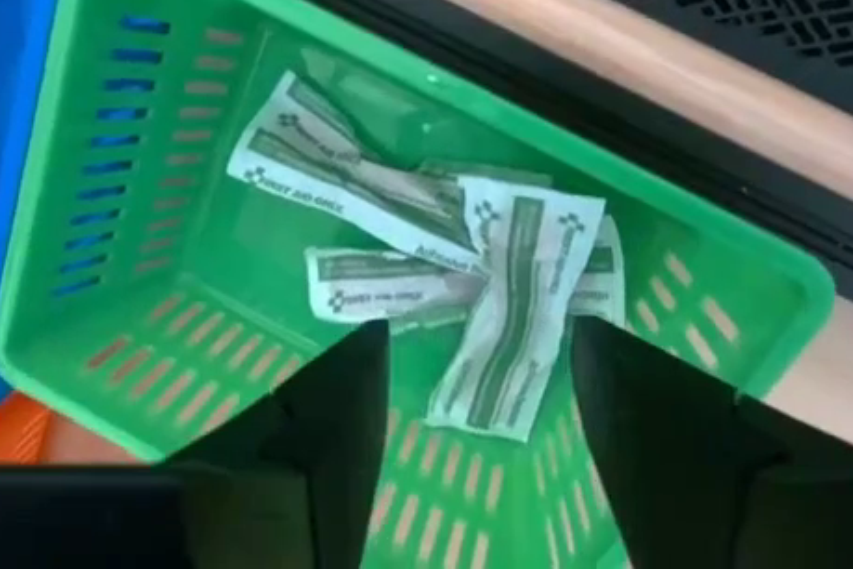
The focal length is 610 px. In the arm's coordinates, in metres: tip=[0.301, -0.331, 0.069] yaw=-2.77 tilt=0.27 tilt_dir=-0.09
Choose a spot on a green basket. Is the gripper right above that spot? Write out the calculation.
Green basket: at (155, 326)
Spot straight below the gripper: (507, 262)
Error right in the image ≈ -0.099 m
Error up in the image ≈ -0.024 m
Image right, in the arm's axes = (cos(yaw), sin(yaw)) = (cos(-2.77), sin(-2.77)) = (-0.932, -0.363)
Image up, in the arm's axes = (-sin(yaw), cos(yaw)) = (0.363, -0.932)
Move = error right · image right + error up · image up = -0.099 · (-0.932, -0.363) + (-0.024) · (0.363, -0.932) = (0.084, 0.058) m
Goal = tip + move = (0.301, -0.331) + (0.084, 0.058) = (0.385, -0.273) m
Length of the move = √(0.084² + 0.058²) = 0.102 m
Lined up (within 0.02 m)? 0.102 ≥ 0.02, so no
